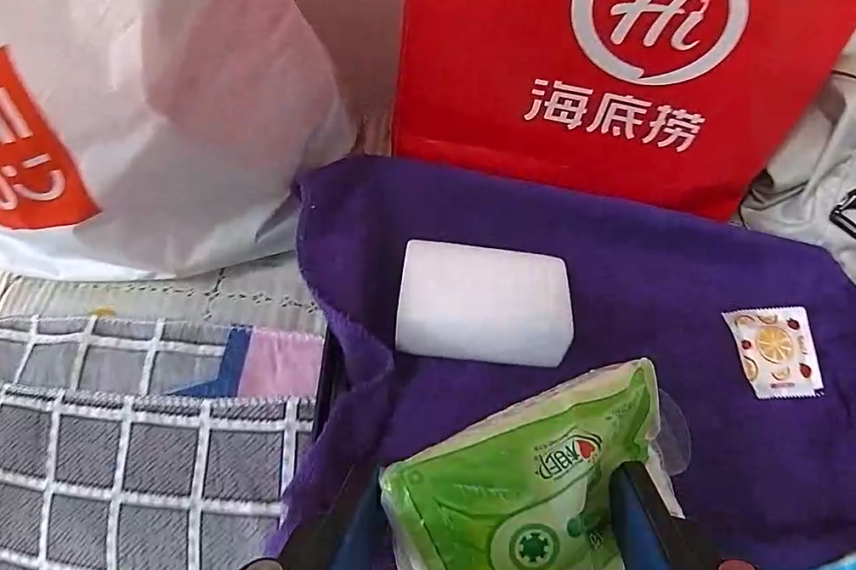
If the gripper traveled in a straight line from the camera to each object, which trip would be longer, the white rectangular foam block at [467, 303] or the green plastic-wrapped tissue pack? the white rectangular foam block
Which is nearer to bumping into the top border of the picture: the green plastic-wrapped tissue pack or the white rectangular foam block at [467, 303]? the white rectangular foam block
